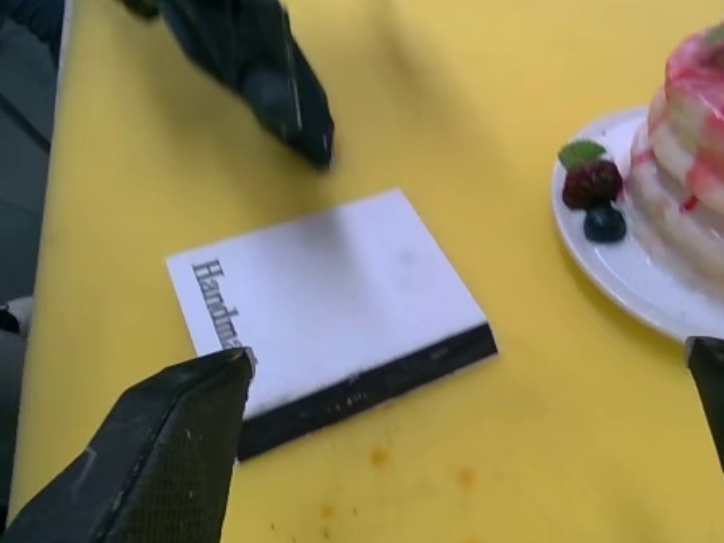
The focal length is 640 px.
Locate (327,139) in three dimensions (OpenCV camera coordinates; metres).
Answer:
(-0.013, -0.049, 0.241)

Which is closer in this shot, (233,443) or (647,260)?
(233,443)

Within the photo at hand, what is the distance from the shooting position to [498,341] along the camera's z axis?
20.0 cm

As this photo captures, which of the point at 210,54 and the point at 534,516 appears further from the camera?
the point at 210,54

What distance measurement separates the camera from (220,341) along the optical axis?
189 mm

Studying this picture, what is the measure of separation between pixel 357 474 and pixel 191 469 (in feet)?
0.343

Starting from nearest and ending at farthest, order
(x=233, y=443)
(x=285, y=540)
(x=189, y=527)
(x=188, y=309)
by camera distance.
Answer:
1. (x=189, y=527)
2. (x=233, y=443)
3. (x=285, y=540)
4. (x=188, y=309)

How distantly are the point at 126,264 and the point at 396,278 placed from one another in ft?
0.297

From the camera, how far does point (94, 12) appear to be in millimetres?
311

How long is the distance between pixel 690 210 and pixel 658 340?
1.72 inches

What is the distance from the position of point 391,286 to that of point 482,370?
39 mm

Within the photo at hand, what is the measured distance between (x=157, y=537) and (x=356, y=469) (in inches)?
4.44

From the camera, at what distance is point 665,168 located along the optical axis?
0.194m

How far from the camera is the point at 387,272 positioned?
0.206 m

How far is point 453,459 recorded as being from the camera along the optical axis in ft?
0.576

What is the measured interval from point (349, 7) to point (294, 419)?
219 millimetres

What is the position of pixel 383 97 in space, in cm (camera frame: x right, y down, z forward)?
(1.0, -7.3, 27.2)

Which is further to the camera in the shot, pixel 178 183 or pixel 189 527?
pixel 178 183

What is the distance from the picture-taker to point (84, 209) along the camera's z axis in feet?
0.765

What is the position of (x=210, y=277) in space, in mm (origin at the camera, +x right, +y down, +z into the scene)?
(-48, 2, 206)

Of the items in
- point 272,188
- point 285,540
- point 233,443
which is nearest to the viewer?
point 233,443

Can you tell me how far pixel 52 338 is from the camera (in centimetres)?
20.1

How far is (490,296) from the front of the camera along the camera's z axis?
211 mm
